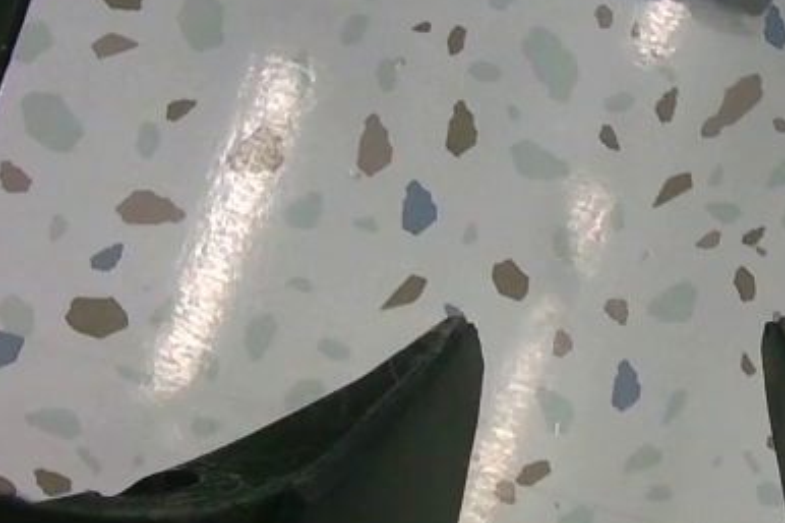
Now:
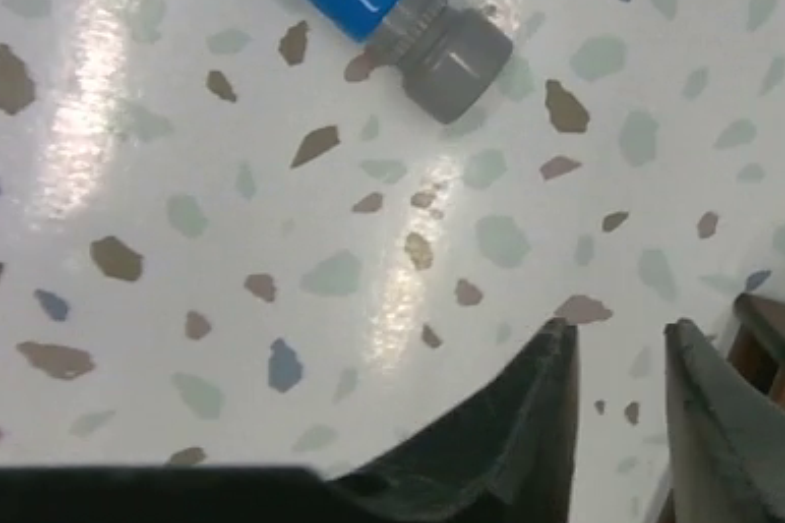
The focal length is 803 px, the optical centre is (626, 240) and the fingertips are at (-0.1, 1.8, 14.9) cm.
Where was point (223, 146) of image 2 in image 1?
[604, 186]
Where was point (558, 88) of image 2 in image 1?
out of view
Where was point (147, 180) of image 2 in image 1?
[543, 212]
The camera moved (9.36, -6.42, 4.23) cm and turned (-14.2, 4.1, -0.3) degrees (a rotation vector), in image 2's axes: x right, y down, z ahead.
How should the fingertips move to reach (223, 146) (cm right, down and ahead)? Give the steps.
Match in image 1: (604, 186)
Lens distortion: small
Without the rotation = (604, 186) rotated by (14.2, -4.1, 0.3) degrees = (544, -23)
Disparity in x = 544 - 223 = 321 px
Pixels from centre = 544 - 626 = -82 px
Depth = (focal length * move right - pixels from centre * move ahead) / disparity = (803 * 9.36 - (-82) * 4.23) / 321 = (7516.08 - (-346.86)) / 321 = 7862.94 / 321 = 24.5 cm
Right of the camera = (x - centre x) * depth / focal length = (223 - 626) * 24.5 / 803 = -12.3 cm
Down from the camera = (y - centre y) * depth / focal length = (146 - 240) * 24.5 / 803 = -2.9 cm
From the fingertips = (right, down, depth) - fingertips = (-12.3, -2.9, 24.5) - (-0.1, 1.8, 14.9) = (-12.2, -4.7, 9.6) cm
Between the fingers? no
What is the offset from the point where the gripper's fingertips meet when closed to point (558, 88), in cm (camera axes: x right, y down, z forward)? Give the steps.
Match in image 1: out of view, so can't triangulate
Estimated depth ~ 26.2 cm
Right of the camera = (x - centre x) * depth / focal length = (558 - 626) * 26.2 / 803 = -2.2 cm
Down from the camera = (y - centre y) * depth / focal length = (88 - 240) * 26.2 / 803 = -5.0 cm
From the fingertips = (right, down, depth) - fingertips = (-2.2, -5.0, 26.2) - (-0.1, 1.8, 14.9) = (-2.1, -6.8, 11.3) cm
Between the fingers? no
